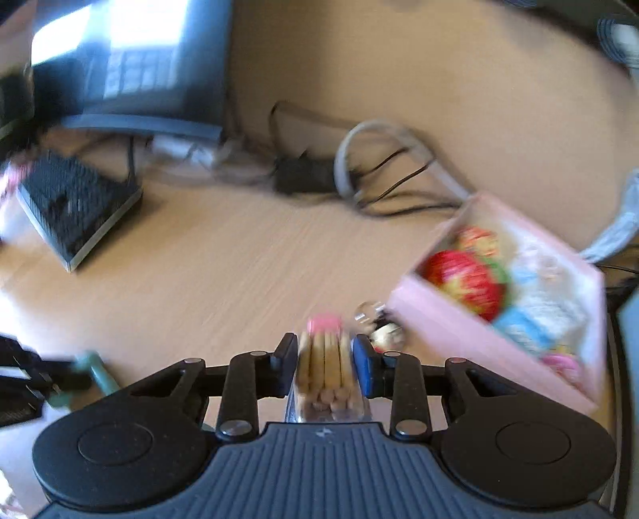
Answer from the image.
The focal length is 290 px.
> When you look at this picture and think about how far things are from the camera, which would you say is nearer, the spot at pixel 545,283 or the spot at pixel 284,126?
spot at pixel 545,283
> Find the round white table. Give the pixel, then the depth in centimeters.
Can't see any round white table
> How far is the pink box near 459,319 from me, looking through this camera in centimeters? Number only.
19.4
> Tell me how far into the scene the spot at pixel 523,72 sits, measured from the camera. In centimeters, please. Number only.
22.2
